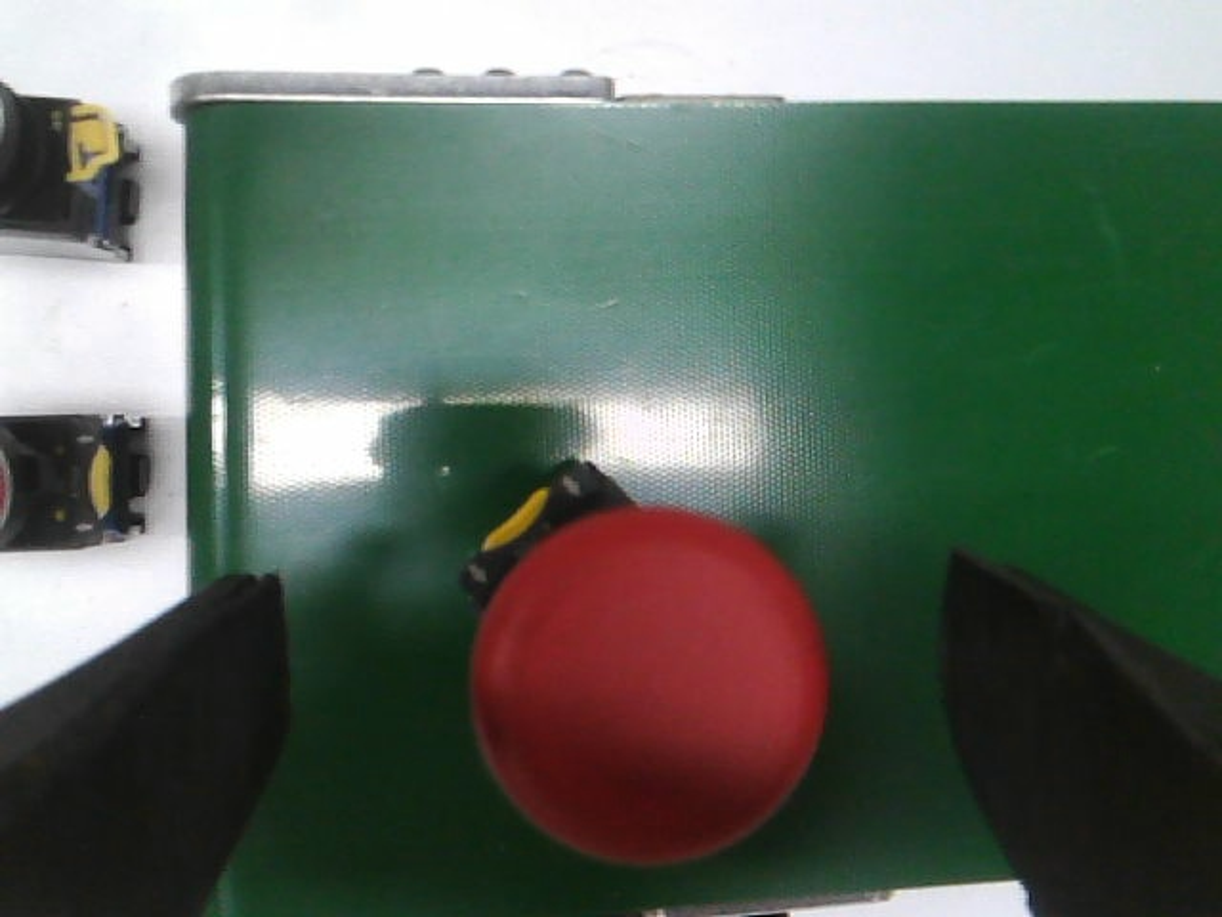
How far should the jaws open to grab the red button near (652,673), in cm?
4.4 cm

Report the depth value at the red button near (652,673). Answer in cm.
The camera is 11.2 cm from the red button near (652,673).

